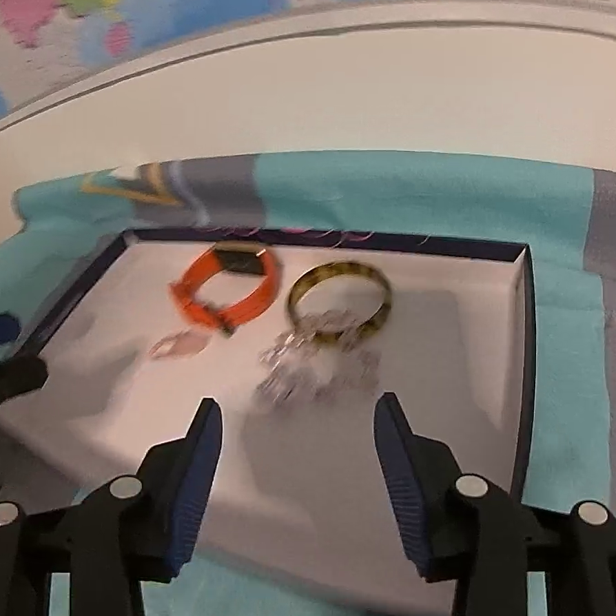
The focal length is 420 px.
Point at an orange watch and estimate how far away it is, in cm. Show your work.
Pixel: (233, 258)
Edge pixels: (193, 322), (267, 248)
Size in pixels = sqrt((267 - 193)^2 + (322 - 248)^2) = 105 px
True size: about 6.6 cm
Distance = focal length * true size / size in pixels = 420 * 6.6 / 105 = 26.4 cm
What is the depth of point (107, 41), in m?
0.305
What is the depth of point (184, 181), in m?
0.367
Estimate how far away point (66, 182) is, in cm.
45.0
